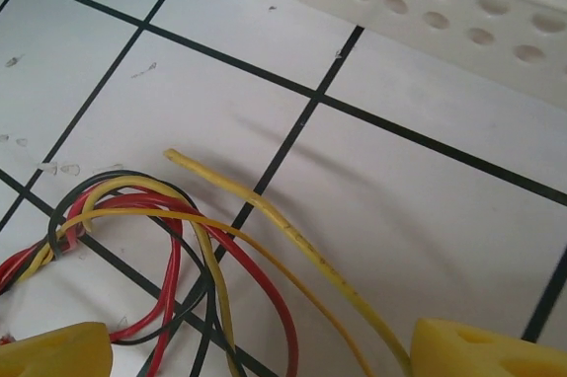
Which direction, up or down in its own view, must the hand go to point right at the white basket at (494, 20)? Up
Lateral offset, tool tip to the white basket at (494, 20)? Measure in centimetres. Right 6.9 cm
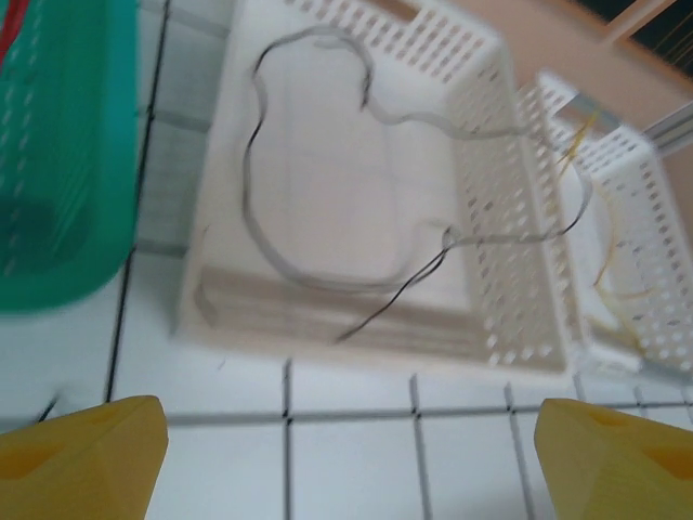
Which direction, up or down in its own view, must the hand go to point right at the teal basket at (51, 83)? Up
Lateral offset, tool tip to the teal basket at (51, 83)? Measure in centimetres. Left 18.2 cm
